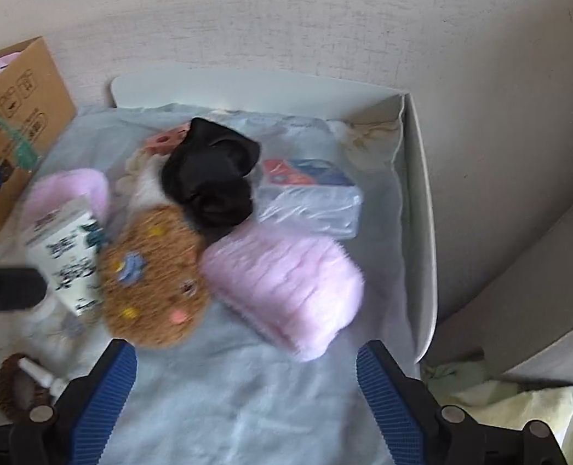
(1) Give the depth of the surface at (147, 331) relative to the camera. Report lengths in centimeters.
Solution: about 14.2 centimeters
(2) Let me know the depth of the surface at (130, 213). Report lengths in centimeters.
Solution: about 17.3 centimeters
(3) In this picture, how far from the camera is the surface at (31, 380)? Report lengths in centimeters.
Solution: about 14.2 centimeters
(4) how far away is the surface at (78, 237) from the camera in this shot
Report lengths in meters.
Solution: about 0.142 meters
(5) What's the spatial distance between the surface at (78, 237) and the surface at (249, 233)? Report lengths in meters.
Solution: about 0.086 meters
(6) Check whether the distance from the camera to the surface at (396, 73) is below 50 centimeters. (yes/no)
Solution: yes
